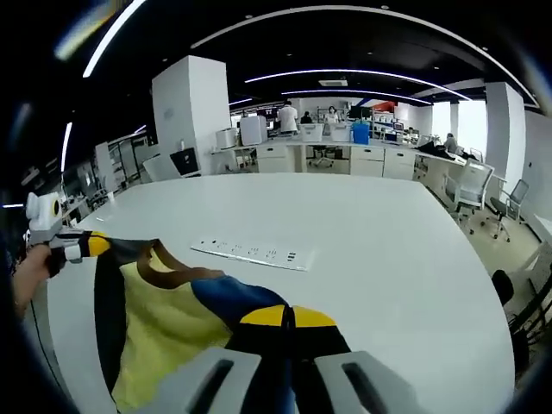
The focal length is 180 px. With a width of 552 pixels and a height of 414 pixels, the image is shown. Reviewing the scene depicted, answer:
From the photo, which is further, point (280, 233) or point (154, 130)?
point (154, 130)

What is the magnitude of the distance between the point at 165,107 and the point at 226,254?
328.0cm

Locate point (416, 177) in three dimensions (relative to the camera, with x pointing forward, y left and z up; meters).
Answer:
(3.005, -2.746, 0.908)

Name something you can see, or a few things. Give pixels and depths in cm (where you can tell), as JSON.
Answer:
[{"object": "flat white strip", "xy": [250, 252], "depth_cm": 37.7}, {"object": "garment", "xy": [164, 319]}]

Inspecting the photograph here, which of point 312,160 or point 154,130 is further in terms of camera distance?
point 312,160

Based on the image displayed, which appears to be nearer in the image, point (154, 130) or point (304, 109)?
point (154, 130)

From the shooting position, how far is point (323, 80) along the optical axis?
4.092 metres

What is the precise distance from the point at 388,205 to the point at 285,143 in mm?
1812

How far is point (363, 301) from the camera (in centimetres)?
24.5

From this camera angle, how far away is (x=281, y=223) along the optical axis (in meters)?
0.465

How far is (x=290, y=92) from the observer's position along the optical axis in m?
4.902

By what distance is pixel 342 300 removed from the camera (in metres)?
0.254

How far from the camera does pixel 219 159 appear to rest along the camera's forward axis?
9.089 feet

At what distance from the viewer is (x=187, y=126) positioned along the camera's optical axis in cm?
221.4

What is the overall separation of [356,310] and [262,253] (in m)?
0.219

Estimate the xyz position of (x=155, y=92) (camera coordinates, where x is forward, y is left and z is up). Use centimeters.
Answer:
(203.3, 234.4, 232.4)

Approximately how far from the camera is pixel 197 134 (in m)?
2.294

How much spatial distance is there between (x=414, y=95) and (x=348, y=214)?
651.0 cm
